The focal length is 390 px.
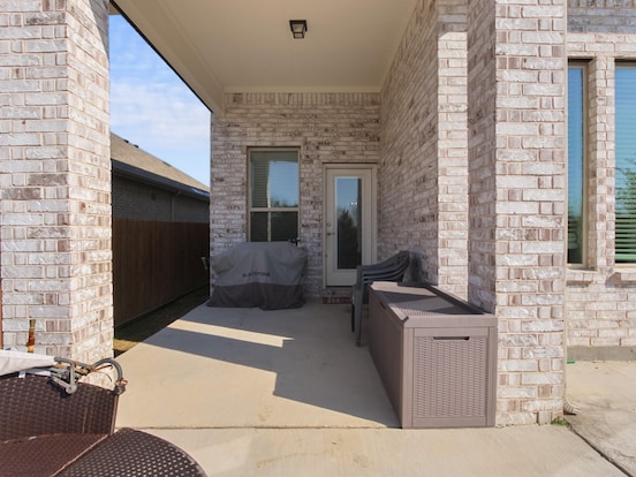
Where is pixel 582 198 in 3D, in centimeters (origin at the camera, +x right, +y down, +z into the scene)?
(264, -40, 381)

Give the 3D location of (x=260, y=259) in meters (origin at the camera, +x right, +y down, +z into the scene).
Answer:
(-0.88, 0.33, 6.00)

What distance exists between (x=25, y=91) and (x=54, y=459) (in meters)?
2.13

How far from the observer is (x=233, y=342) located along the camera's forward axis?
4.14 metres

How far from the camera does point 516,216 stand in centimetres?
235

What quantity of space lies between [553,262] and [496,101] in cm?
105

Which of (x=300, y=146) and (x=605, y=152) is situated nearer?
(x=605, y=152)

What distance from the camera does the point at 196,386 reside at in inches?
118

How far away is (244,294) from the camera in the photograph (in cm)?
600

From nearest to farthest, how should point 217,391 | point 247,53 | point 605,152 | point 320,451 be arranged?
point 320,451 < point 217,391 < point 605,152 < point 247,53

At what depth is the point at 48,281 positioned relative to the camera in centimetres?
236

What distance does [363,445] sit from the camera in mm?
2196

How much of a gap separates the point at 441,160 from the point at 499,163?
104 cm

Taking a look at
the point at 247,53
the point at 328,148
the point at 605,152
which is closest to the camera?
the point at 605,152

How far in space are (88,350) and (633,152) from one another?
505cm

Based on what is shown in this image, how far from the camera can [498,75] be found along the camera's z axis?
2355 millimetres

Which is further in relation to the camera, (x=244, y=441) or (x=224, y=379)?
(x=224, y=379)

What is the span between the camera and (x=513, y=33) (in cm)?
235

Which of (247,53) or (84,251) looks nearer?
(84,251)

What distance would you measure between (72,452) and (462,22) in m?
3.93

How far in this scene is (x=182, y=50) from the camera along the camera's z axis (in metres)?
5.11

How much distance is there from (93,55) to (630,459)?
403 centimetres

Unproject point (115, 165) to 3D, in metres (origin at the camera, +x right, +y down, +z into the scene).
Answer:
(-4.69, -1.70, 9.00)
